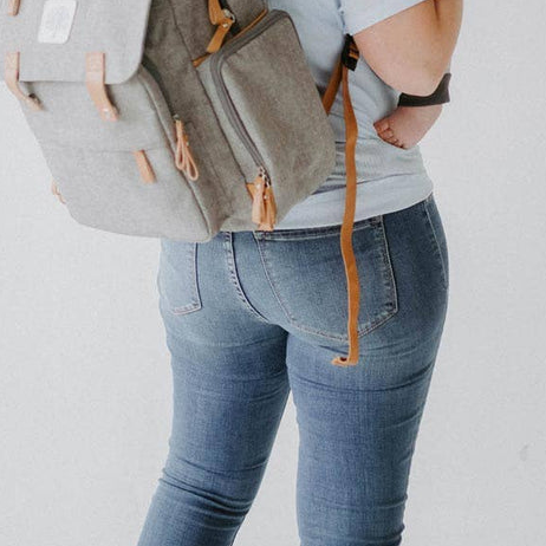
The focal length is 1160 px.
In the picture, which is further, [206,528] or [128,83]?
[206,528]

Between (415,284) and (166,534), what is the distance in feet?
1.45

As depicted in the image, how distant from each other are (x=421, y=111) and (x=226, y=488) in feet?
1.64

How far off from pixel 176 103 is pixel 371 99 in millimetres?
237

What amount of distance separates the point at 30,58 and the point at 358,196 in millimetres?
345

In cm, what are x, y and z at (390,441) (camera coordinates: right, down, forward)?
(12, 18, 124)

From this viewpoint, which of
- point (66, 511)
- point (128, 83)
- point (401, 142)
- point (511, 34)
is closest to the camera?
point (128, 83)

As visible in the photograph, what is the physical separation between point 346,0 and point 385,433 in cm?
46

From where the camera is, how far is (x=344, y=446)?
123 cm

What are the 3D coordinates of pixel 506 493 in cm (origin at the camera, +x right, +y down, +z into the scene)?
(39, 37, 199)

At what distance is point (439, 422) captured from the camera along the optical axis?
1951 mm

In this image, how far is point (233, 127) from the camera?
1.03 m

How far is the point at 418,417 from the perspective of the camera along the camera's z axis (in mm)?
1241

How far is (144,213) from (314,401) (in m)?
0.29

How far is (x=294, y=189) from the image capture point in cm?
107

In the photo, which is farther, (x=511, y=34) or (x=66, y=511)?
(x=66, y=511)

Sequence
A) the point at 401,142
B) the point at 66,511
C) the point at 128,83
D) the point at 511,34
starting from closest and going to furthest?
the point at 128,83 < the point at 401,142 < the point at 511,34 < the point at 66,511

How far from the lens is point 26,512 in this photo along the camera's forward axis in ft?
6.66

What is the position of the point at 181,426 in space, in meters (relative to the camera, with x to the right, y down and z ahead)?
(-0.11, 0.18, 1.37)

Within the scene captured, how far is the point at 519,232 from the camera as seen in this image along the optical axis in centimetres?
183

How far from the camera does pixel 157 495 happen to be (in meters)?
1.40

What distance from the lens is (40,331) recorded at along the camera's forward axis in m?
1.93
